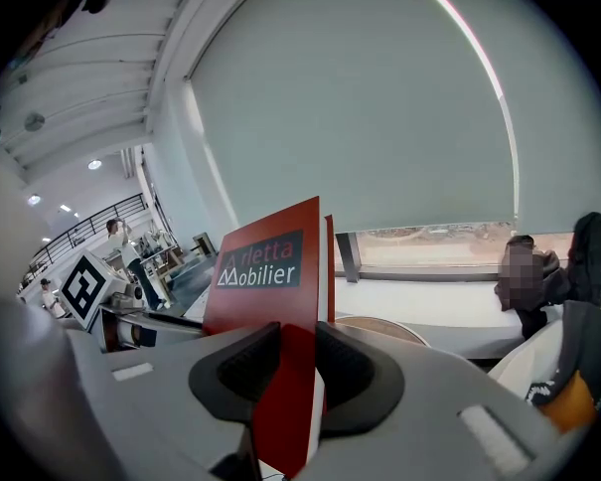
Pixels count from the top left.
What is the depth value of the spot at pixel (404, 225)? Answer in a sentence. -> The depth is 58.4 cm.
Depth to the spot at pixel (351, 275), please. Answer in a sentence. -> It's about 90.6 cm away.
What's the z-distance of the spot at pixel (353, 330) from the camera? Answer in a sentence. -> That's 8.5 cm.
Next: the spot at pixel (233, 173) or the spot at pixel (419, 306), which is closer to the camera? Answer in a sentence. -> The spot at pixel (419, 306) is closer.
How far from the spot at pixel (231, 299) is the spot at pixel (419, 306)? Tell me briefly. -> Estimated: 81.5 cm.
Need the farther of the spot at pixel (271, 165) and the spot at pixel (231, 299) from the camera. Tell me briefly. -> Farther: the spot at pixel (271, 165)
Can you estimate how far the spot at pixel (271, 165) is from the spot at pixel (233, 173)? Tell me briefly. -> roughly 40.6 cm
